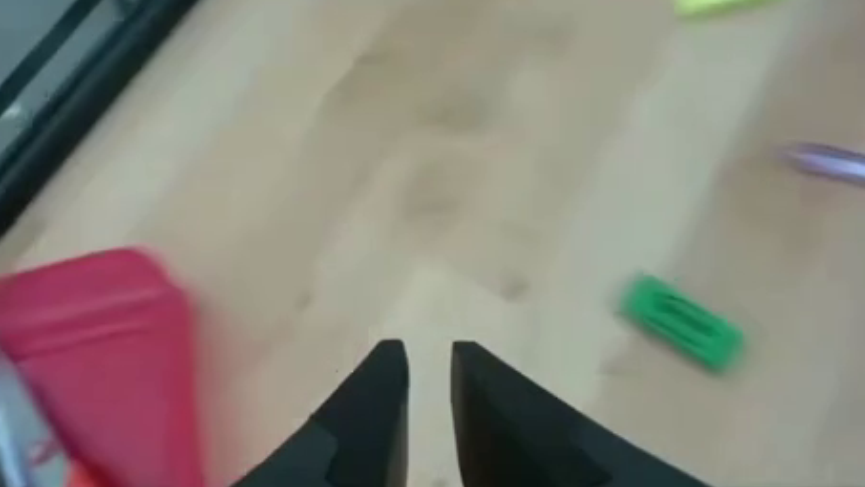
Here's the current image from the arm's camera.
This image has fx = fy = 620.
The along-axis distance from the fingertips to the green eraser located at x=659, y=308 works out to 14.0 centimetres.
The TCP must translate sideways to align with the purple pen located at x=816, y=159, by 18.6 centimetres right.
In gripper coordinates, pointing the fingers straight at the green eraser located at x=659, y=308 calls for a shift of 10.9 centimetres right and 5.0 centimetres down.
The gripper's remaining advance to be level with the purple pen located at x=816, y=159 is 17.5 centimetres.
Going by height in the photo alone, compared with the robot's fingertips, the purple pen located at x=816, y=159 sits higher.
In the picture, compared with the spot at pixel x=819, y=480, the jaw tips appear higher.
